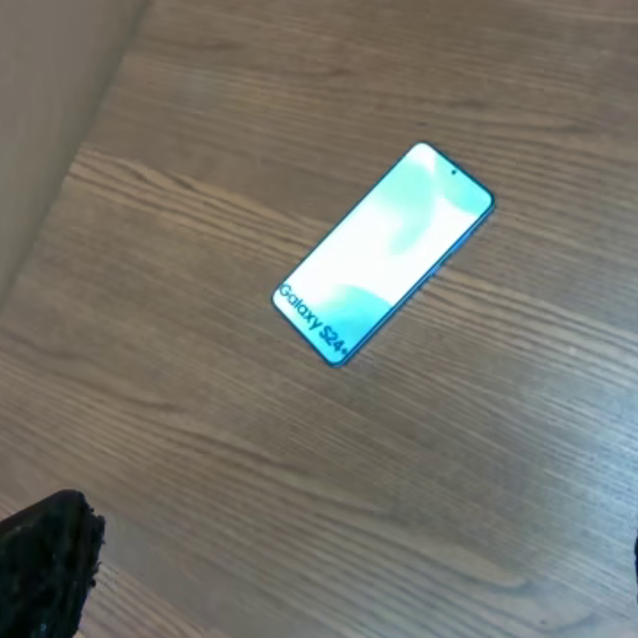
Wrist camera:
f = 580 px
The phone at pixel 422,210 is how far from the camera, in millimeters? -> 396 mm, roughly.
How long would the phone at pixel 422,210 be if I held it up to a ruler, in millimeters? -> 156 mm, roughly.
